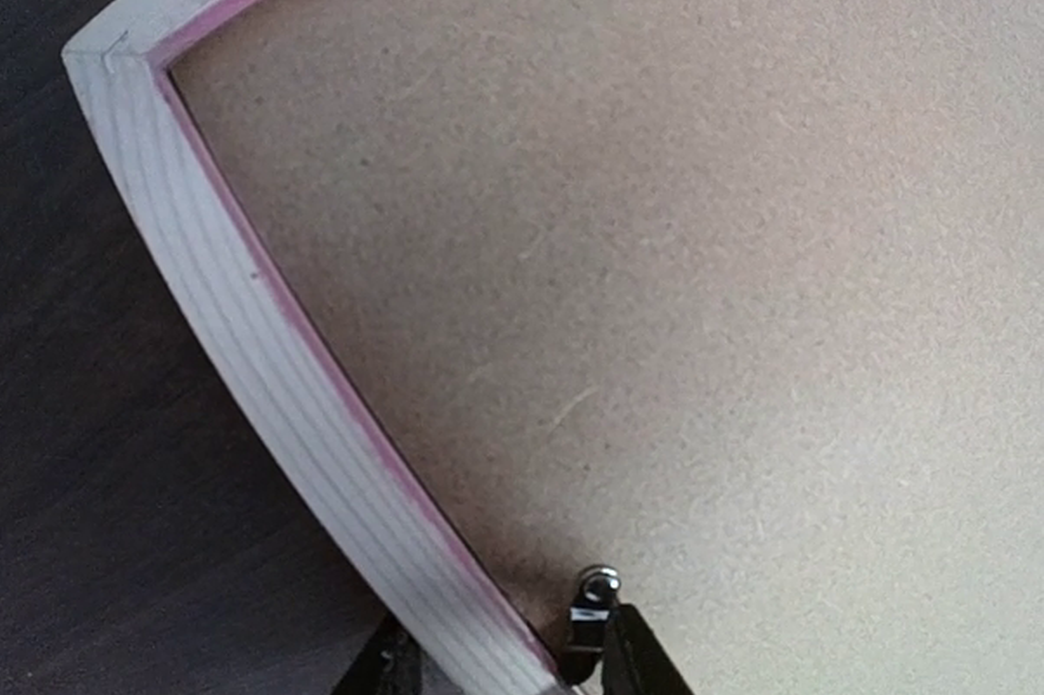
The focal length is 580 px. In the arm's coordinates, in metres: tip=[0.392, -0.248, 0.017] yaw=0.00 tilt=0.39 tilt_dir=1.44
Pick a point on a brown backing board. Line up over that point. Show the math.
Brown backing board: at (649, 198)
Spot straight below the gripper: (509, 635)
Error right in the image ≈ 0.020 m
Error up in the image ≈ 0.074 m
Image right, in the arm's axes = (cos(yaw), sin(yaw)) = (cos(0.00), sin(0.00)) = (1.000, 0.000)
Image up, in the arm's axes = (-sin(yaw), cos(yaw)) = (0.000, 1.000)
Move = error right · image right + error up · image up = 0.020 · (1.000, 0.000) + 0.074 · (0.000, 1.000) = (0.020, 0.074) m
Target = tip + move = (0.392, -0.248) + (0.020, 0.074) = (0.412, -0.174) m
Length of the move = √(0.020² + 0.074²) = 0.077 m
Lined up to begin with (within 0.02 m)? 0.077 ≥ 0.02, so no
